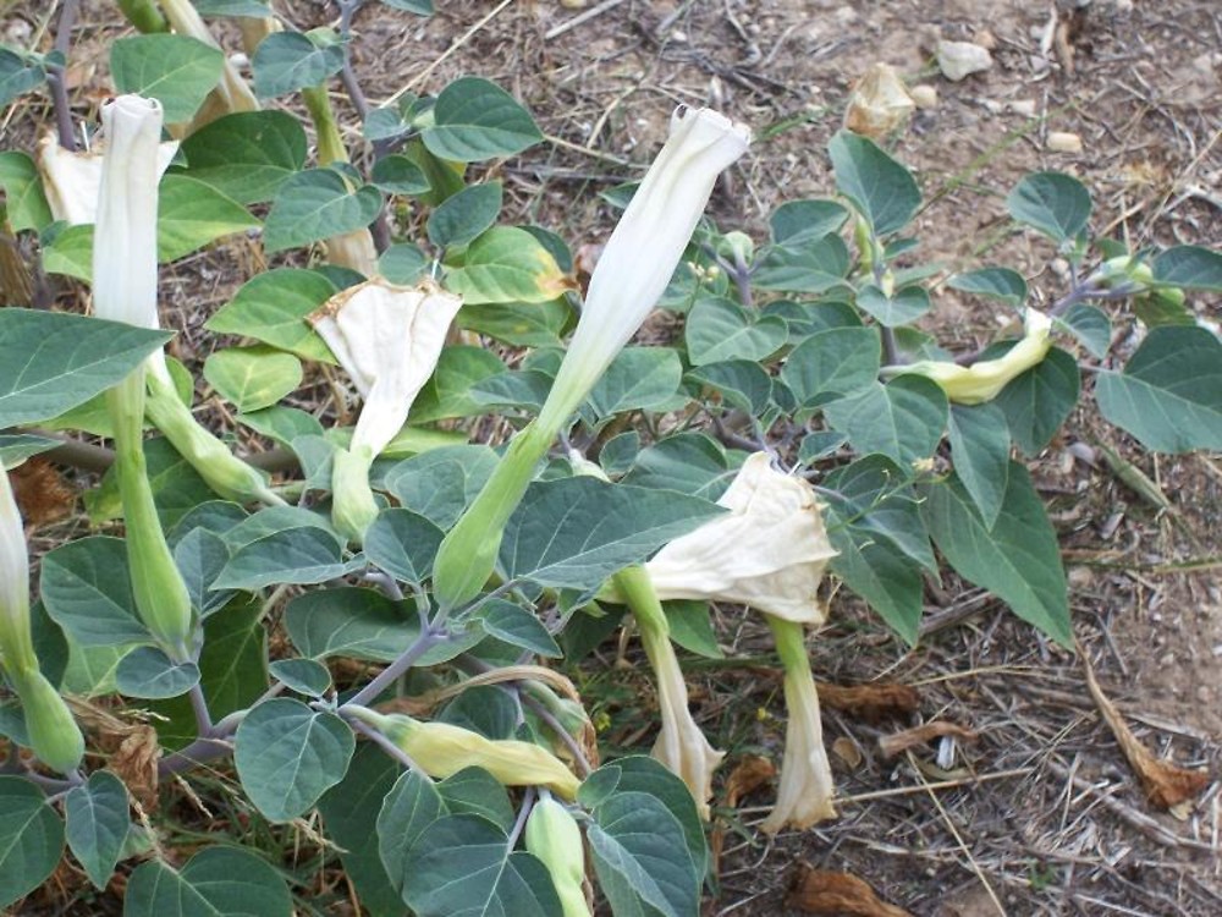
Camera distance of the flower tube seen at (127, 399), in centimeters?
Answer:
~62.3cm
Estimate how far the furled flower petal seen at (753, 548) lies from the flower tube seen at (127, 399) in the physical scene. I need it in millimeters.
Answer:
~265mm
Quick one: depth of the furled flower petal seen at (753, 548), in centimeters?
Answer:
~81.2cm
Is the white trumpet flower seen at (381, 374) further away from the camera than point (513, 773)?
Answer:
yes
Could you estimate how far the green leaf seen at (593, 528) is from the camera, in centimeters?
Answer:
~63.9cm
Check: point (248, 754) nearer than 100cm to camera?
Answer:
yes
